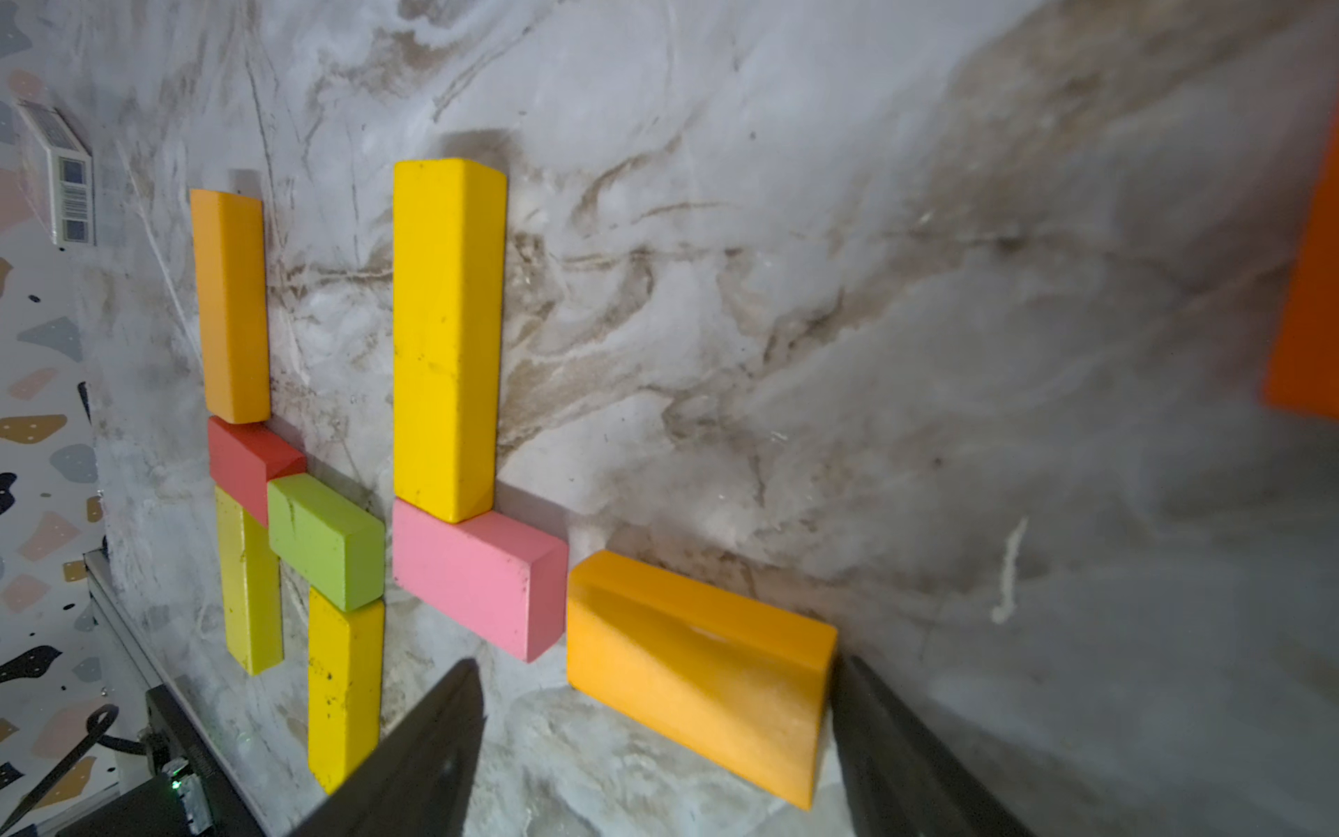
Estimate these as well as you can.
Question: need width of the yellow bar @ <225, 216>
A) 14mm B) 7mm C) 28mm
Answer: C

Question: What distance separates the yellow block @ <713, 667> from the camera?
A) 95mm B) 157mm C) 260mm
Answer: A

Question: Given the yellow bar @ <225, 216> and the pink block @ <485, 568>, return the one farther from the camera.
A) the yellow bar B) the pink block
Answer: A

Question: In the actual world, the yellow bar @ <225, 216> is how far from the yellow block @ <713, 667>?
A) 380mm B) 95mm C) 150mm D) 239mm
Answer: D

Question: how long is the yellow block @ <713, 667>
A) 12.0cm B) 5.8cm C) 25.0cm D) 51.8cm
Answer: B

